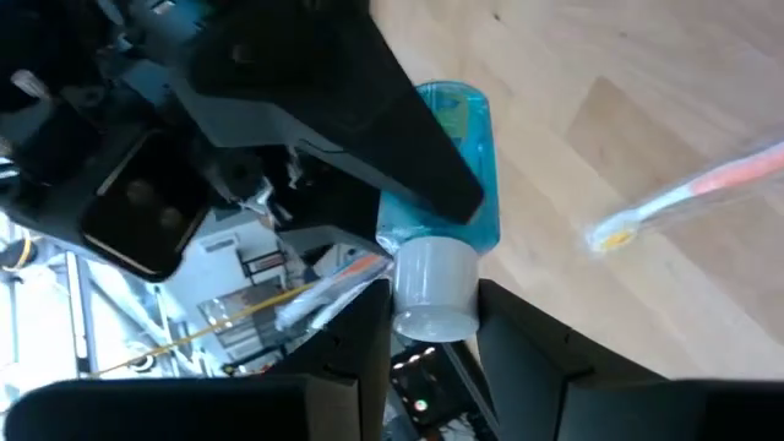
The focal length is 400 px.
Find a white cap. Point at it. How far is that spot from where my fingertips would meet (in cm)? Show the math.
Where the fingertips would meet: at (431, 293), depth ≈ 11.0 cm
White cap: at (436, 261), depth ≈ 9.6 cm
Forward = object depth - fingertip depth = 9.6 - 11.0 = -1.4 cm
Right of the fingertips ≈ 0.0 cm
Down from the fingertips ≈ -1.0 cm
Distance = √(forward² + right² + down²) = √((-1.4)² + 0.0² + (-1.0)²) = 1.7 cm
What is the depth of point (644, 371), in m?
0.062
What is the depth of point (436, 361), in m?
2.505
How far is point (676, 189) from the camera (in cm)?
20.4
